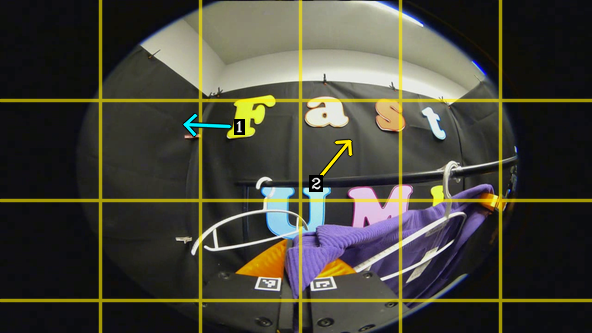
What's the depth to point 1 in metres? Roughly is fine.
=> 0.78 metres.
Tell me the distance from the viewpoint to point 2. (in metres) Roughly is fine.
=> 0.69 metres.
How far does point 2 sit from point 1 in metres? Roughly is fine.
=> 1.06 metres.
